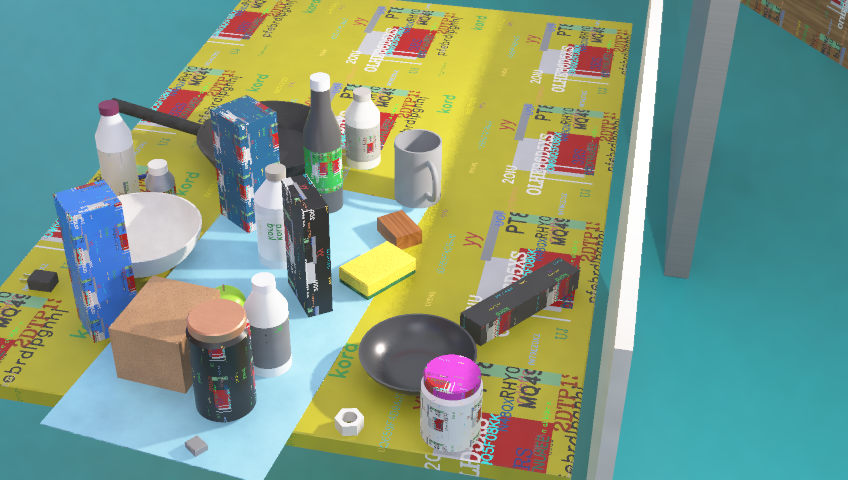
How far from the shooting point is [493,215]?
184.0 cm

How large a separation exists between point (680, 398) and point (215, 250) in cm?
131.7

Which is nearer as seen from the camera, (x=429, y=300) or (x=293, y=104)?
(x=429, y=300)

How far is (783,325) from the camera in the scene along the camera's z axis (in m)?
2.850

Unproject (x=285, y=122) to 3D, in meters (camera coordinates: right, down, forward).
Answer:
(-0.250, -0.212, 2.048)

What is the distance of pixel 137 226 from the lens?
5.800 feet

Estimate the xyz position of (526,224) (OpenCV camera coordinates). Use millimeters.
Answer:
(164, -25, 1820)

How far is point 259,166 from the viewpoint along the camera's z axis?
5.703 feet

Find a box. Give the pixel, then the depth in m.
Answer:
(519,300), 1.602 m

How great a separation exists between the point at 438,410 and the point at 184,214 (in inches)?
23.70

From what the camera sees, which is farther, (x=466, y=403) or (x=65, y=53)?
(x=65, y=53)

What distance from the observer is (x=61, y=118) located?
3.655 metres

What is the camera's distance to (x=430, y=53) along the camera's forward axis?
91.34 inches

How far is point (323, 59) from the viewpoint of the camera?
2291 mm

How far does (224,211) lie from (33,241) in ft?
4.876

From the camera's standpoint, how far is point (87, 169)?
3405 millimetres

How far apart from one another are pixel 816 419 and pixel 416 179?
4.212 feet

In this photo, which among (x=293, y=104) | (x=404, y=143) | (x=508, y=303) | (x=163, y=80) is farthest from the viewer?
(x=163, y=80)
